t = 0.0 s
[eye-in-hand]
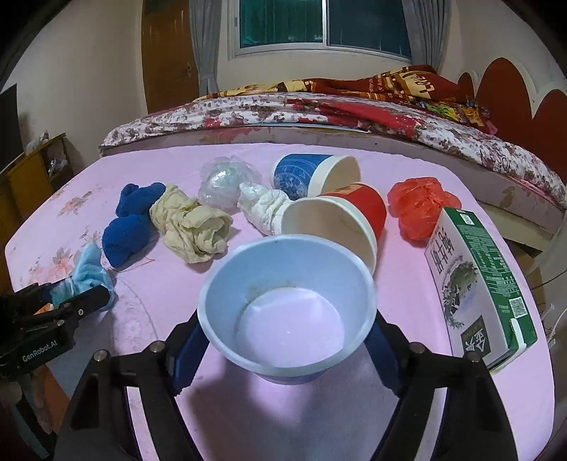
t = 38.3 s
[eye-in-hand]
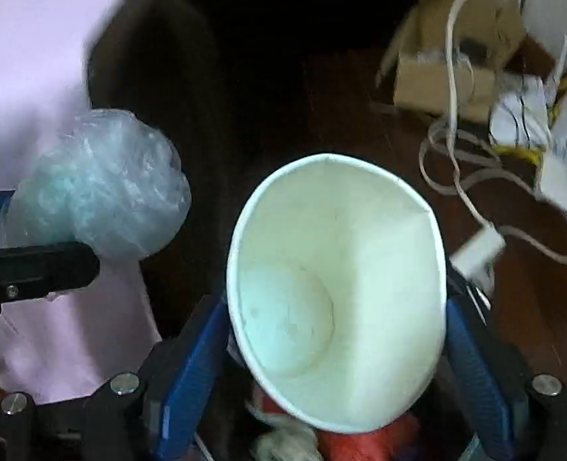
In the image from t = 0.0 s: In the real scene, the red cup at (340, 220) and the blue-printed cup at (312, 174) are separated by 8.1 cm, point to point.
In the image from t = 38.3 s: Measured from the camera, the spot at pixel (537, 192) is 57.7 cm away.
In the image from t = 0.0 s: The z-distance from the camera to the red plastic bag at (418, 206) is 18.2 cm.
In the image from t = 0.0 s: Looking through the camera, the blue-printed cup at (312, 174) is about 19.4 cm away.
